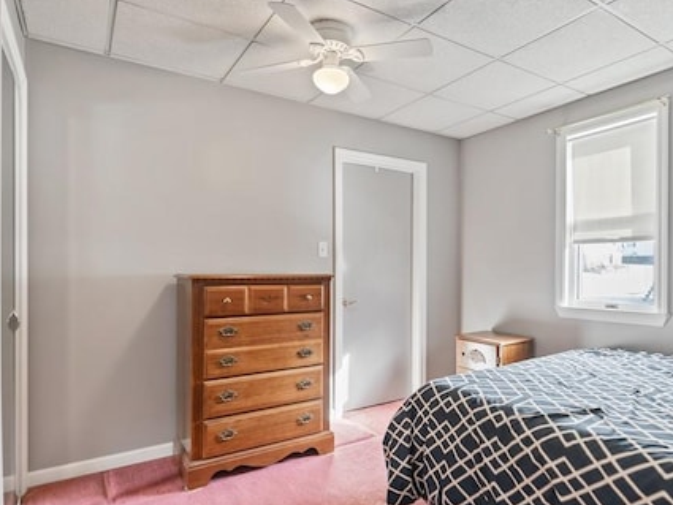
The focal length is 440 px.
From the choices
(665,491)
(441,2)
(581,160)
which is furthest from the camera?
(581,160)

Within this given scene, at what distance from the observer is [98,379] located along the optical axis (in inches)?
110

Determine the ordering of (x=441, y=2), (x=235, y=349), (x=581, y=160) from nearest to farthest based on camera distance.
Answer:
1. (x=441, y=2)
2. (x=235, y=349)
3. (x=581, y=160)

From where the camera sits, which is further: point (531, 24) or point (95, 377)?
point (95, 377)

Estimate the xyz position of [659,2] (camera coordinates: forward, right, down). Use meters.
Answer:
(2.00, 1.54, -1.19)

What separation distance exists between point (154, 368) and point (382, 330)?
1834mm

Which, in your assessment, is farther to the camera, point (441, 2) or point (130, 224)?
point (130, 224)

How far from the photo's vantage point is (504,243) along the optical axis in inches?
148

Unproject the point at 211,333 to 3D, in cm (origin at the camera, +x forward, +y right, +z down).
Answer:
(255, -69, 46)

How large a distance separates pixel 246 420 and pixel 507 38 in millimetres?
2633

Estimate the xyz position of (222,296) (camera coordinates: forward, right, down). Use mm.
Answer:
(2589, -635, 262)

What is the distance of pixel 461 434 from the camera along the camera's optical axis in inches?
70.6

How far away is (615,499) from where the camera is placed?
4.08ft

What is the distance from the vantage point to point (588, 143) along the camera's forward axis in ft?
10.3

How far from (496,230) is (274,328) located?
2.23m

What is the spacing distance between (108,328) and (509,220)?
3110 mm

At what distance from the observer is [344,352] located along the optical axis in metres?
3.65

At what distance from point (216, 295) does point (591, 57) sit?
103 inches

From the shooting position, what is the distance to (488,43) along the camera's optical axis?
2.46 m

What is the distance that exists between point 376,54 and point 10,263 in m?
2.13

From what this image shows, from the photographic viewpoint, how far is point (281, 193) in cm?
337

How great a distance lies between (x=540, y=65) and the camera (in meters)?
2.68

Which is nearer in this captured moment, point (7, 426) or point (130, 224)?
point (7, 426)
